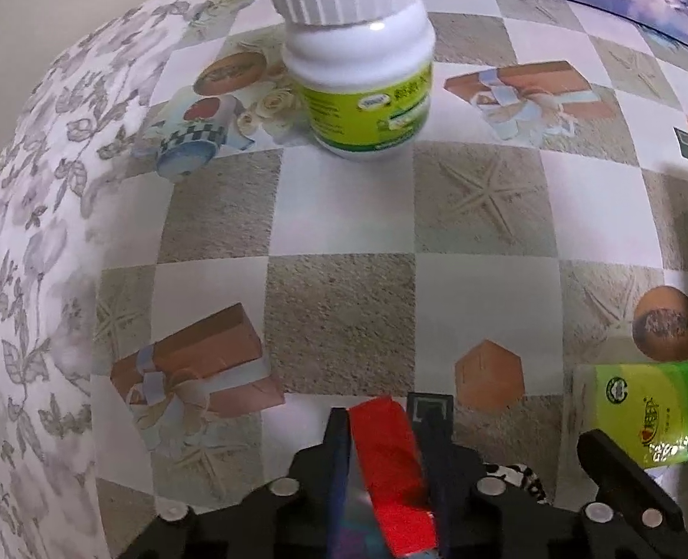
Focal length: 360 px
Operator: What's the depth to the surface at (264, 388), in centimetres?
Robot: Its depth is about 15.2 centimetres.
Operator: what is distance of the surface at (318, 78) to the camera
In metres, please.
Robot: About 0.115 metres.
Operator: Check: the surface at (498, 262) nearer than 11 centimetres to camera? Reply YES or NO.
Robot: NO
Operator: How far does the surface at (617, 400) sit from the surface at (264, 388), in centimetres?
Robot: I'd say 14.8 centimetres.
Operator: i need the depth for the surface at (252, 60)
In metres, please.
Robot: Maybe 0.209 metres.
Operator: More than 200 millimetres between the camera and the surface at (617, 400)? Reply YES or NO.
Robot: NO
